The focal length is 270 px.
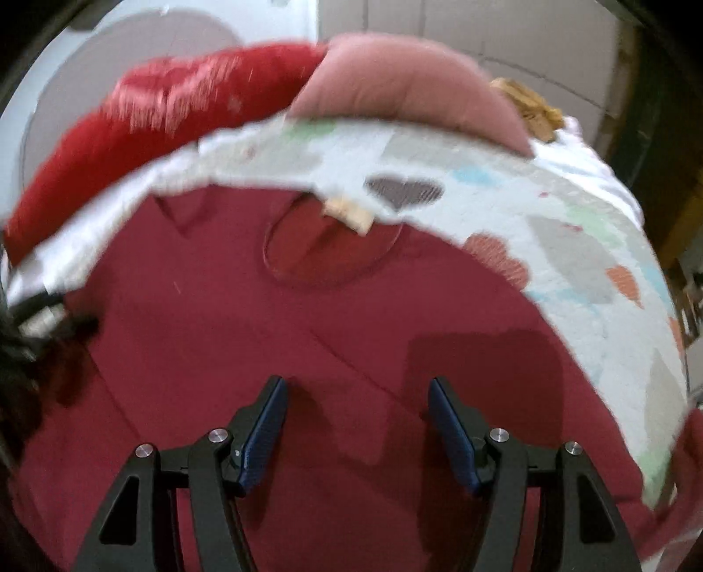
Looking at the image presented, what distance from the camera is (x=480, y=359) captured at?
0.137 meters

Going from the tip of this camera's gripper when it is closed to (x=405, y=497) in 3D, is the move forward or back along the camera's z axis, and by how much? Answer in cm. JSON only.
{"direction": "back", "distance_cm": 3.0}

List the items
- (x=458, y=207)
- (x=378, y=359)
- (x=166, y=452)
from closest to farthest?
(x=166, y=452), (x=378, y=359), (x=458, y=207)

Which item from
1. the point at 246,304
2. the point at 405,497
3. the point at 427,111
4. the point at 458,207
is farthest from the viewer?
the point at 427,111

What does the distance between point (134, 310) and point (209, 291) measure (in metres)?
0.069

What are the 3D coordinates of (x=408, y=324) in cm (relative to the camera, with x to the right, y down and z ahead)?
(3.2, 0.8, 15.1)

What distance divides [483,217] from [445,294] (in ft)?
0.382

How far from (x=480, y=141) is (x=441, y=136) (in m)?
0.075

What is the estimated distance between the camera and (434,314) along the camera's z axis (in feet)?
0.508

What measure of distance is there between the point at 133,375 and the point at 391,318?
16.9 cm

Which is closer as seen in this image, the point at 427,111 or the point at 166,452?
the point at 166,452

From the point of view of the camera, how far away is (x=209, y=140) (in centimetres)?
37.9

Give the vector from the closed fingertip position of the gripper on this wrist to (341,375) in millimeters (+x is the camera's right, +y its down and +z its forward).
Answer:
(-7, -4, 6)

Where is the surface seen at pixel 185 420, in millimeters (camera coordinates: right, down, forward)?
(-90, 59, 117)

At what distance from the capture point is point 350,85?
0.301 metres

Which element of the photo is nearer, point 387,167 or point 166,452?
point 166,452

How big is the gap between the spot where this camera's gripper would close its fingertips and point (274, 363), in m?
0.044

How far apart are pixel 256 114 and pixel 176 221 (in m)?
0.365

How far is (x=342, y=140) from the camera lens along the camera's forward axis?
32.1cm

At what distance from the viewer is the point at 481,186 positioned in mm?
257

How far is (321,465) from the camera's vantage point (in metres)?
0.109

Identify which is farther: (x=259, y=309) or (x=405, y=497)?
(x=259, y=309)

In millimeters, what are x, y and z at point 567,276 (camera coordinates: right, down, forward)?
(185, -30, 179)

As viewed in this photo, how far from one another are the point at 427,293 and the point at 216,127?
50.0 centimetres

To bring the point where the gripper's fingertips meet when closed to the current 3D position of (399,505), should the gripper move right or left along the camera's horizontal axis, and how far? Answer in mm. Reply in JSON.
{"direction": "right", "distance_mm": 20}

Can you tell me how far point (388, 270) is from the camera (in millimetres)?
176

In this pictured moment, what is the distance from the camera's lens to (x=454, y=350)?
141 mm
